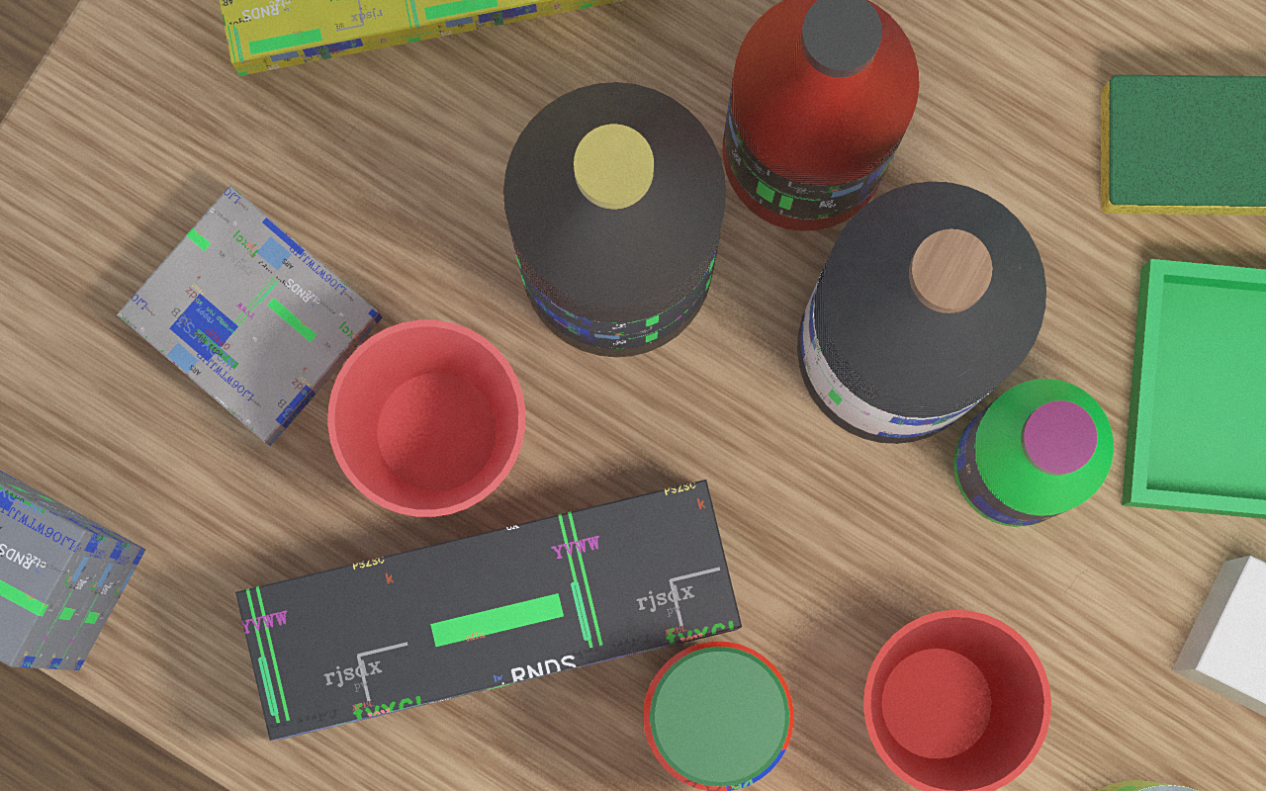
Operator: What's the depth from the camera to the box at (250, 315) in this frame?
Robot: Around 5.5 feet
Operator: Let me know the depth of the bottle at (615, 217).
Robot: Around 4.6 feet
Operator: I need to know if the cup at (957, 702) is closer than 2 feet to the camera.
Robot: No
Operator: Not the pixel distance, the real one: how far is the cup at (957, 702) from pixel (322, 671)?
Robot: Around 0.9 feet
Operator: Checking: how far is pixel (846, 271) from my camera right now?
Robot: Around 4.8 feet
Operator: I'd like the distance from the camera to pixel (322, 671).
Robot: Around 5.3 feet
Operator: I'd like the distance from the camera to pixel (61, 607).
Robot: Around 5.1 feet
